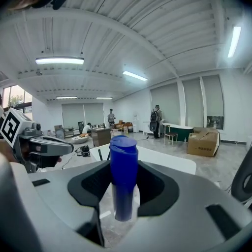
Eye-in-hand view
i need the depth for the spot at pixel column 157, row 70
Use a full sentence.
Judging by eye, the spot at pixel column 157, row 70 is 2.53 m from the camera.
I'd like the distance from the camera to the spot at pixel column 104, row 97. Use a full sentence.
The distance from the camera to the spot at pixel column 104, row 97 is 5.01 m.
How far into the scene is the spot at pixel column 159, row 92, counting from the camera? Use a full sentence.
Along the camera's viewing axis, the spot at pixel column 159, row 92 is 3.67 m out.
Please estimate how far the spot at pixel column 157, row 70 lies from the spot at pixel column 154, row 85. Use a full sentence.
The distance separating the spot at pixel column 157, row 70 and the spot at pixel column 154, row 85 is roughly 1.20 m.
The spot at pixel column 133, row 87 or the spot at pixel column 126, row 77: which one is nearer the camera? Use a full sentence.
Depth-wise, of the spot at pixel column 133, row 87 and the spot at pixel column 126, row 77, the nearer is the spot at pixel column 126, row 77.
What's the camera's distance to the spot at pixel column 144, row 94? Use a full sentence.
Measured from the camera, the spot at pixel column 144, row 94 is 4.32 m away.
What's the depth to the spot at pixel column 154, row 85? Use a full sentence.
The camera is separated from the spot at pixel column 154, row 85 by 3.70 m.
